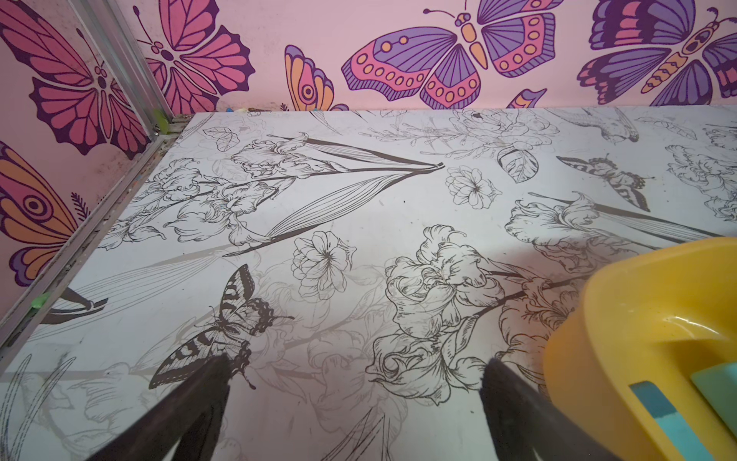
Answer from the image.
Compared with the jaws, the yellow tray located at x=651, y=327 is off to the right.
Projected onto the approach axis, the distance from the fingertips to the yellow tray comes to 3 inches.
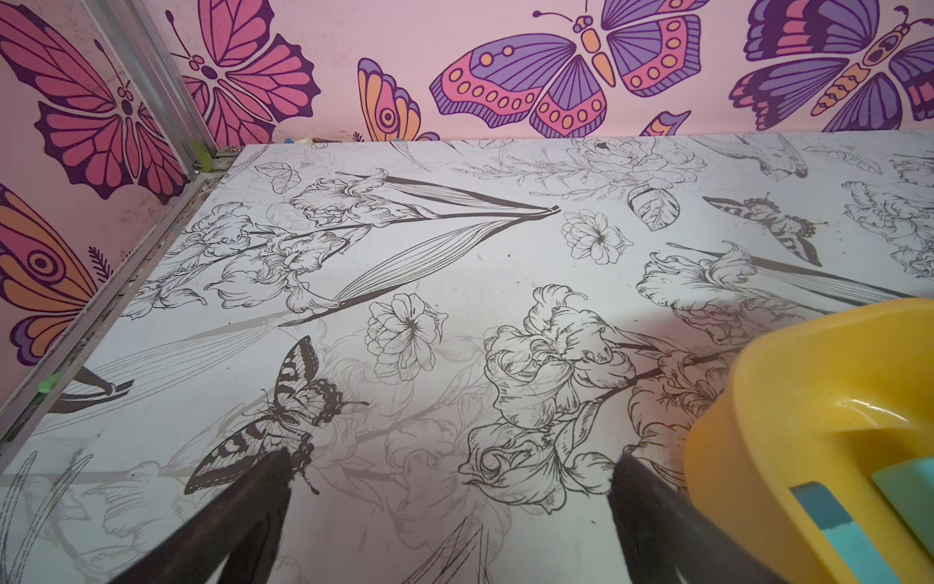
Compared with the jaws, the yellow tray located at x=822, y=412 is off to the right.
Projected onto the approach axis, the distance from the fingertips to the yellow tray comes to 3 inches.
